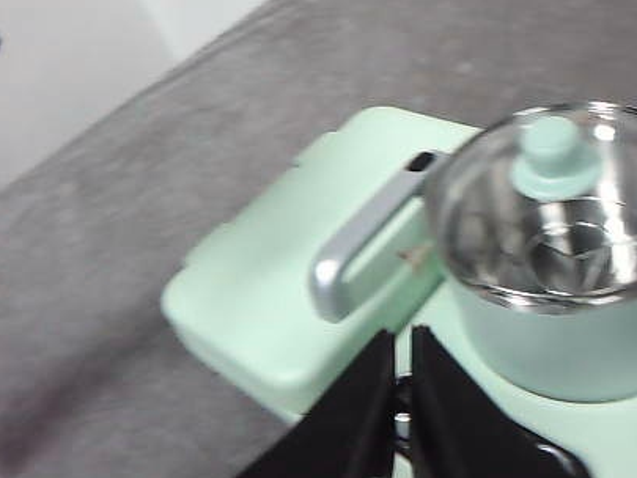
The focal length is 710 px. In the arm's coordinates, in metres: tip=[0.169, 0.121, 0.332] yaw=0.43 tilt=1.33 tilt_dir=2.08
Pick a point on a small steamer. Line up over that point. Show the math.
Small steamer: at (576, 296)
Spot straight below the gripper: below the image
Offset right in the image ≈ 0.037 m
Offset up in the image ≈ 0.160 m
Image right, in the arm's axes = (cos(yaw), sin(yaw)) = (cos(0.43), sin(0.43)) = (0.909, 0.417)
Image up, in the arm's axes = (-sin(yaw), cos(yaw)) = (-0.417, 0.909)
Move = offset right × image right + offset up × image up = 0.037 × (0.909, 0.417) + 0.160 × (-0.417, 0.909) = (-0.033, 0.161) m
Target = tip + move = (0.169, 0.121) + (-0.033, 0.161) = (0.136, 0.282) m
Length of the move = √((-0.033)² + 0.161²) = 0.164 m
Already lined up (within 0.02 m)? 0.164 ≥ 0.02, so no
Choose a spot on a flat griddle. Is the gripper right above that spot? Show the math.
Flat griddle: at (294, 263)
Spot straight below the gripper: below the image
Offset right in the image ≈ -0.139 m
Offset up in the image ≈ 0.282 m
Image right, in the arm's axes = (cos(yaw), sin(yaw)) = (cos(0.43), sin(0.43)) = (0.909, 0.417)
Image up, in the arm's axes = (-sin(yaw), cos(yaw)) = (-0.417, 0.909)
Move = offset right × image right + offset up × image up = -0.139 × (0.909, 0.417) + 0.282 × (-0.417, 0.909) = (-0.244, 0.198) m
Target = tip + move = (0.169, 0.121) + (-0.244, 0.198) = (-0.075, 0.319) m
Length of the move = √((-0.244)² + 0.198²) = 0.314 m
Lined up (within 0.02 m)? 0.314 ≥ 0.02, so no
